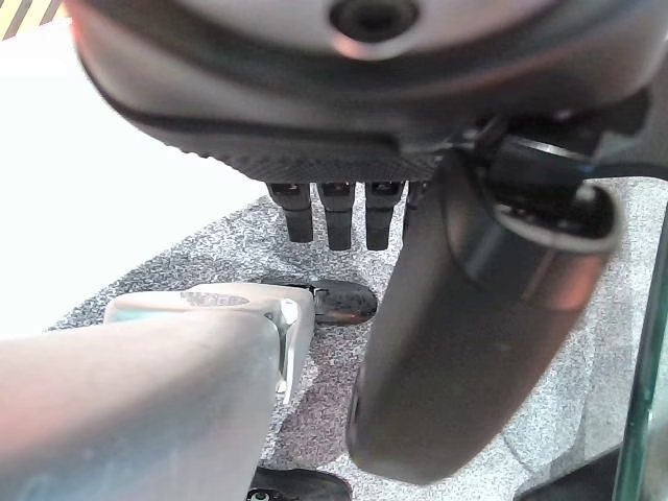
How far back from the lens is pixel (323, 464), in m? Pixel (323, 464) has a depth from the camera of 0.480 m.
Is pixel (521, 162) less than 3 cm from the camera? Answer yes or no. No
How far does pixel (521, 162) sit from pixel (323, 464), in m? A straight line from pixel (323, 464) to pixel (521, 162) would be 0.537 m long.
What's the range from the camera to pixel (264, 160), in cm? Seen from the camera, pixel (264, 160) lies at a depth of 7.3 cm.
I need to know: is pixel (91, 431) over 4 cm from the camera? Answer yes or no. Yes
